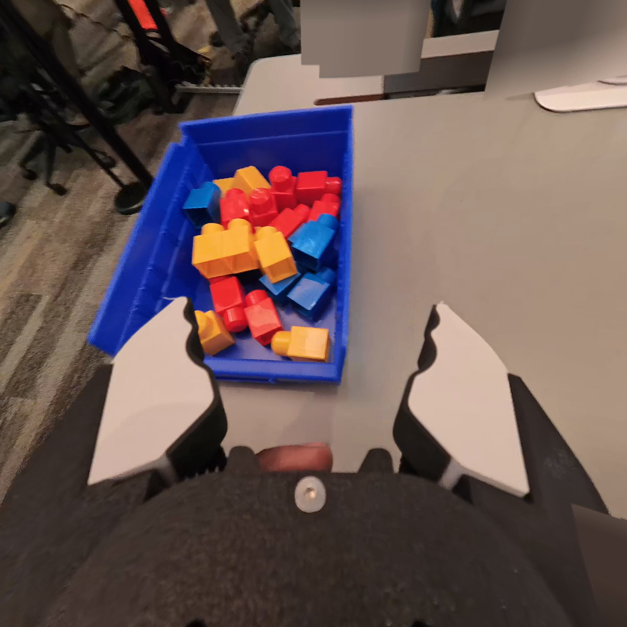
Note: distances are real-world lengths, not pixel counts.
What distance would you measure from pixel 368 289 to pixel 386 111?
0.33m

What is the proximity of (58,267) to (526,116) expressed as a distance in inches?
80.43

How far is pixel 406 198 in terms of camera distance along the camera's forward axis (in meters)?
0.36

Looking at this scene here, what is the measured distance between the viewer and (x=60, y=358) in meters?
1.23

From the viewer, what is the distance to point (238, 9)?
8.068ft

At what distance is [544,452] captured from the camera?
0.06m

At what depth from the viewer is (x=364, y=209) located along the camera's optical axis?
361 mm

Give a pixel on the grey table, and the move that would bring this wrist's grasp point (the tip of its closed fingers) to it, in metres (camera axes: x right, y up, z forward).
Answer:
(475, 271), offset (0.187, 0.038, 0.159)

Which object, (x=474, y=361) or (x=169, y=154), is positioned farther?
(x=169, y=154)

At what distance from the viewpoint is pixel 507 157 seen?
14.18 inches

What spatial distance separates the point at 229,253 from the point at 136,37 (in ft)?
8.25

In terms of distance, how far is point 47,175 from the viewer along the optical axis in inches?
65.39

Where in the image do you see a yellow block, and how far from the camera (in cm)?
(302, 342), 26.2 cm

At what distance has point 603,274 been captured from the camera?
280mm

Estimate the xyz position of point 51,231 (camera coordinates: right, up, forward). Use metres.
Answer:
(-1.591, 0.500, 1.595)

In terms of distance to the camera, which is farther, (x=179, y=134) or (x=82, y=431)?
(x=179, y=134)

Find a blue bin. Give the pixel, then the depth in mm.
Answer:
[142, 271], 266 mm

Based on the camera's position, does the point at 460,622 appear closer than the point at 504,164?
Yes

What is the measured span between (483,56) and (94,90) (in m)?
2.76

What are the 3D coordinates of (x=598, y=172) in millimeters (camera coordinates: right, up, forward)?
(357, 177, 330)
